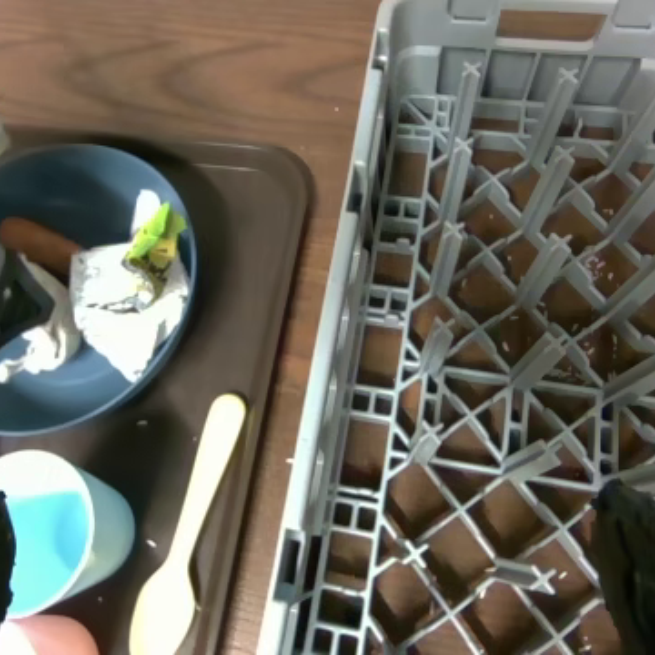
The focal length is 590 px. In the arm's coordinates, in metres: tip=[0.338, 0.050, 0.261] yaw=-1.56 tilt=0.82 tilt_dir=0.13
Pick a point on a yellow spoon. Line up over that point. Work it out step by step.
Yellow spoon: at (164, 606)
Going straight down, the gripper lands at: (353, 557)
Error right in the image ≈ -0.108 m
Error up in the image ≈ -0.027 m
Image right, in the arm's axes = (cos(yaw), sin(yaw)) = (cos(-1.56), sin(-1.56)) = (0.011, -1.000)
Image up, in the arm's axes = (-sin(yaw), cos(yaw)) = (1.000, 0.011)
Move = error right * image right + error up * image up = -0.108 * (0.011, -1.000) + (-0.027) * (1.000, 0.011) = (-0.028, 0.108) m
Target = tip + move = (0.338, 0.050) + (-0.028, 0.108) = (0.310, 0.158) m
Distance to move = sqrt((-0.028)^2 + 0.108^2) = 0.112 m
Lined up already (within 0.02 m)? 0.112 >= 0.02, so no
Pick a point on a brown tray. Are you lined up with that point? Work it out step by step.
Brown tray: at (242, 182)
Going straight down, the gripper lands at: (353, 557)
Error right in the image ≈ -0.072 m
Error up in the image ≈ 0.259 m
Image right, in the arm's axes = (cos(yaw), sin(yaw)) = (cos(-1.56), sin(-1.56)) = (0.011, -1.000)
Image up, in the arm's axes = (-sin(yaw), cos(yaw)) = (1.000, 0.011)
Move = error right * image right + error up * image up = -0.072 * (0.011, -1.000) + 0.259 * (1.000, 0.011) = (0.258, 0.075) m
Target = tip + move = (0.338, 0.050) + (0.258, 0.075) = (0.596, 0.125) m
Distance to move = sqrt(0.258^2 + 0.075^2) = 0.269 m
Lined up (within 0.02 m)? 0.269 >= 0.02, so no
